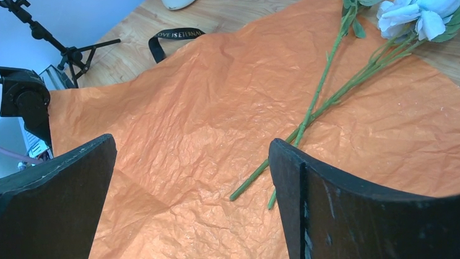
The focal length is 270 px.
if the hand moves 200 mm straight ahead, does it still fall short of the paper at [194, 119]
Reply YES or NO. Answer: NO
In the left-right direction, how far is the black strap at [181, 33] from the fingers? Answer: About 3.7 cm to the left.
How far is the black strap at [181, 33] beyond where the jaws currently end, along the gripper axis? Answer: Close to 38.9 cm.
